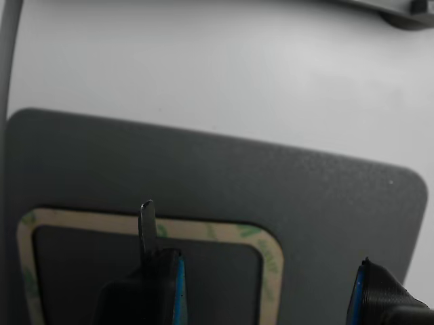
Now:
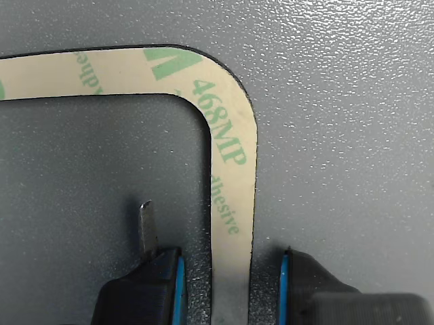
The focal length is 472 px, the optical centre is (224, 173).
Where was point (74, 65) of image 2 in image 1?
[204, 229]
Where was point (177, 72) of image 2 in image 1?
[249, 236]
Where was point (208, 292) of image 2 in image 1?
out of view
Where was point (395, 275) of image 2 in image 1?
out of view
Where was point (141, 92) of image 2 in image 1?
[233, 243]
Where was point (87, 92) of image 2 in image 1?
[209, 241]
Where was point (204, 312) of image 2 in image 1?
out of view
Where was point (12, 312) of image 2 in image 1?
out of view
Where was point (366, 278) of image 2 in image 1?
out of view
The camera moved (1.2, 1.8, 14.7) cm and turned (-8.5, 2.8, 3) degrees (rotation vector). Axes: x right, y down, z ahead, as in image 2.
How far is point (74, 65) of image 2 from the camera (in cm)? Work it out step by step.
Same point in image 1: (204, 229)
Lens distortion: too large to triangulate
Depth by eye: about 9.9 cm
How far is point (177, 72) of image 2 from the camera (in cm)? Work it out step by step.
Same point in image 1: (249, 236)
Lens distortion: small
Corrected for the turn = (249, 236) rotated by (8.5, -2.8, -3) degrees = (227, 165)
Disparity in y = 165 - 72 = 93 px
Pixels from centre = 165 - 173 = -8 px
Depth = (focal length * move down - pixels from centre * move ahead) / disparity = (472 * 1.8 - (-8) * 14.7) / 93 = (849.6 - (-117.6)) / 93 = 967.2 / 93 = 10.4 cm
